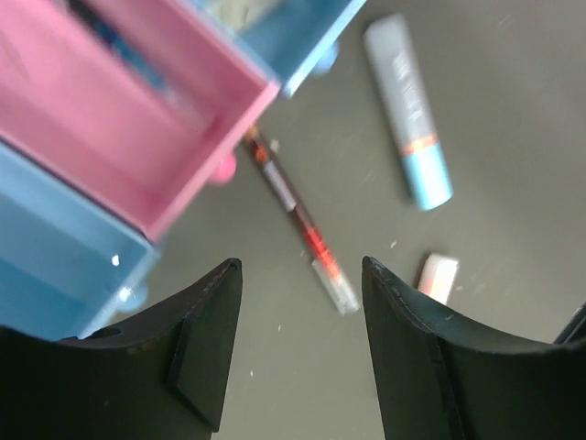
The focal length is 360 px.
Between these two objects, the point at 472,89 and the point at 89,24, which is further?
the point at 472,89

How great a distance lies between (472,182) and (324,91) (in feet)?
0.424

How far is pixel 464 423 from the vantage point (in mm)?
60

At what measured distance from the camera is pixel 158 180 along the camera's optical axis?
0.197 metres

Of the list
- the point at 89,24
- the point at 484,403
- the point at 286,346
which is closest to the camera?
the point at 484,403

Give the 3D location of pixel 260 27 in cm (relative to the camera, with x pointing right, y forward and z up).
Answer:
(-2.0, 19.4, 10.6)

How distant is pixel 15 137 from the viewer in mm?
172

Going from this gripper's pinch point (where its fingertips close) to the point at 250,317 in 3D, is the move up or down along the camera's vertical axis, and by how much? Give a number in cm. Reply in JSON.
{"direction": "down", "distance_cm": 4.3}

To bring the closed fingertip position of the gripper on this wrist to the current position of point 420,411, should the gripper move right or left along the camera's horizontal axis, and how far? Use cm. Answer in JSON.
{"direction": "right", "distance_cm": 2.5}

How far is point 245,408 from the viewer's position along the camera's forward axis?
0.791 ft

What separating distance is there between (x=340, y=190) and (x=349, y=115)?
0.047 m

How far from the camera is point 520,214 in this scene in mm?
278

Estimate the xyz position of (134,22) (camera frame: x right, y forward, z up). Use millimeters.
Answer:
(-82, 177, 99)

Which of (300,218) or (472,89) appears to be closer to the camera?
(300,218)

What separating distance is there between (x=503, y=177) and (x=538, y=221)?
55 mm

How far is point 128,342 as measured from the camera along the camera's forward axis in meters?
0.065

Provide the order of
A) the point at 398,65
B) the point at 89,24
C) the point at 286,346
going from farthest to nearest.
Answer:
the point at 286,346 → the point at 398,65 → the point at 89,24

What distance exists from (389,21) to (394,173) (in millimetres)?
92

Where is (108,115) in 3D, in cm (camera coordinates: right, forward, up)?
(-9.8, 18.3, 5.4)

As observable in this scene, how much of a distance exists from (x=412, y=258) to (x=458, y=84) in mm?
123

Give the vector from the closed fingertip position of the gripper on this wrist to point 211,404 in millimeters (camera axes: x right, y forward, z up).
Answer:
(-26, -48, -33)

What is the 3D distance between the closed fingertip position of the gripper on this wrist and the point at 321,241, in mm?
82

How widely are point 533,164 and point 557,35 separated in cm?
9.3

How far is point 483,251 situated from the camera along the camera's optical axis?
0.274 meters

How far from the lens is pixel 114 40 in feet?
0.574

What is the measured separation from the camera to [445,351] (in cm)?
6.1

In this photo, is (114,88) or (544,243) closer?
(114,88)
